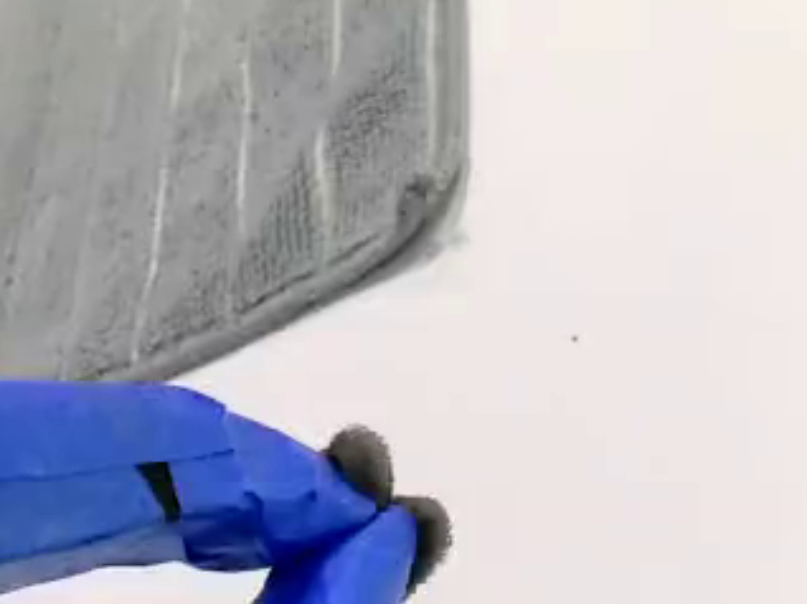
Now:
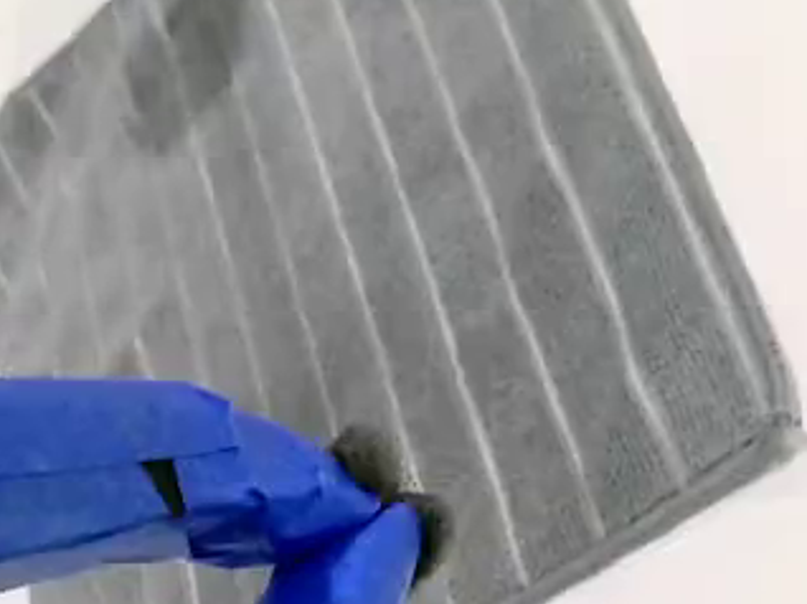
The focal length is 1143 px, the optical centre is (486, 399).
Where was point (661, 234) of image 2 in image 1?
[399, 15]
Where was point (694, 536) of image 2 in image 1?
[316, 324]
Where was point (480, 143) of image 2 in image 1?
out of view
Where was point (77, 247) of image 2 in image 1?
out of view
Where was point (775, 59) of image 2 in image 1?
out of view
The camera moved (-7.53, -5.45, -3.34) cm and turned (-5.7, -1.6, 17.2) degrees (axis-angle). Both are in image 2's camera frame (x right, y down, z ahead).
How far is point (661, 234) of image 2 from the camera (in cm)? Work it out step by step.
In image 1: (399, 15)
Lens distortion: small
With the camera's turn undone = (399, 15) rotated by (5.7, 1.6, -17.2) degrees = (297, -73)
Parallax in x = 297 - 661 = -364 px
Pixels from centre = 297 - 486 = -189 px
Depth = (focal length × move right - pixels from centre × move ahead) / parallax = (1143 × (-7.53) - (-189) × (-3.34)) / (-364) = (-8606.79 - 631.26) / (-364) = -9238.05 / (-364) = 25.4 cm
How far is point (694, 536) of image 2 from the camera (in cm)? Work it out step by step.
In image 1: (316, 324)
Lens distortion: small
With the camera's turn undone = (316, 324) rotated by (5.7, 1.6, -17.2) degrees = (315, 260)
Parallax in x = 315 - 694 = -379 px
Pixels from centre = 315 - 486 = -171 px
Depth = (focal length × move right - pixels from centre × move ahead) / parallax = (1143 × (-7.53) - (-171) × (-3.34)) / (-379) = (-8606.79 - 571.14) / (-379) = -9177.93 / (-379) = 24.2 cm
